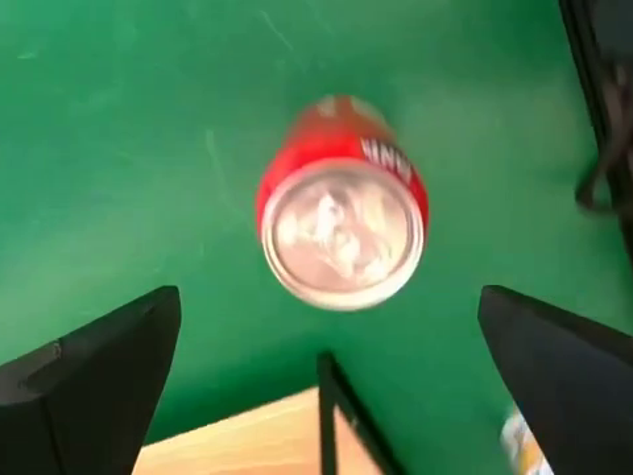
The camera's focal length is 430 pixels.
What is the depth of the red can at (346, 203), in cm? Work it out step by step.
Real size ~ 6.1 cm
Edge pixels: (265, 255), (411, 163)
Size in the image = sqrt((411 - 265)**2 + (255 - 163)**2) = 173 px
Depth = focal length * real size / size in the image = 430 * 6.1 / 173 = 15.2 cm
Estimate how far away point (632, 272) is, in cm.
26.6
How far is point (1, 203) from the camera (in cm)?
29.1
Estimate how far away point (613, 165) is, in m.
0.234
